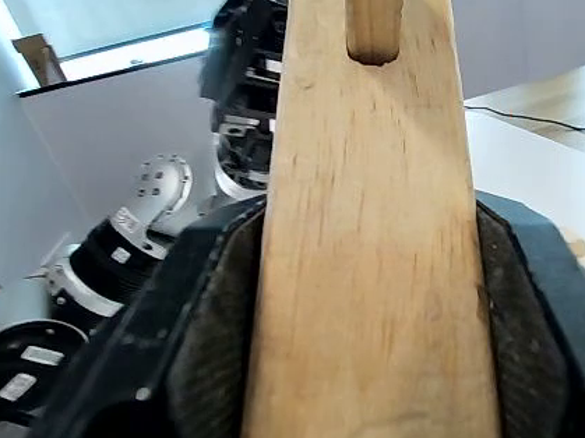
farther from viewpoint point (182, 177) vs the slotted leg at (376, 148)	point (182, 177)
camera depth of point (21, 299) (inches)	13.0
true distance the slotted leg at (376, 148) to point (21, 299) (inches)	12.7
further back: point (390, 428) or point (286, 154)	point (286, 154)
